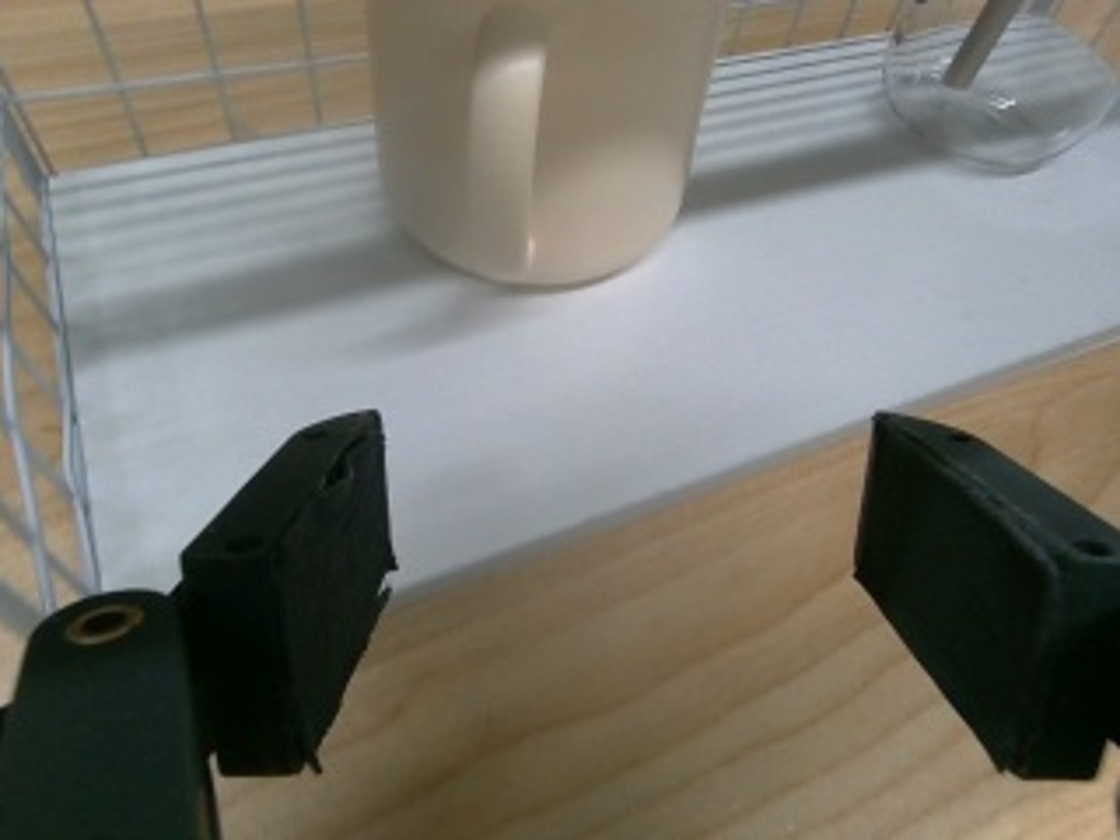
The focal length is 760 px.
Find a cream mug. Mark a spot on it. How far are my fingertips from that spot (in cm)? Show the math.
Where the fingertips would meet: at (614, 470), depth: about 11.4 cm
Cream mug: at (544, 120), depth: about 15.6 cm
Ahead = object depth - fingertip depth = 15.6 - 11.4 = 4.2 cm
Right of the fingertips: about -1.1 cm
Down from the fingertips: about -6.9 cm
Distance = sqrt(ahead^2 + right^2 + down^2) = sqrt(4.2^2 + (-1.1)^2 + (-6.9)^2) = 8.2 cm
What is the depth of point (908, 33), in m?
0.24
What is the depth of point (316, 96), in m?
0.24
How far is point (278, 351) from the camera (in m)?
0.18
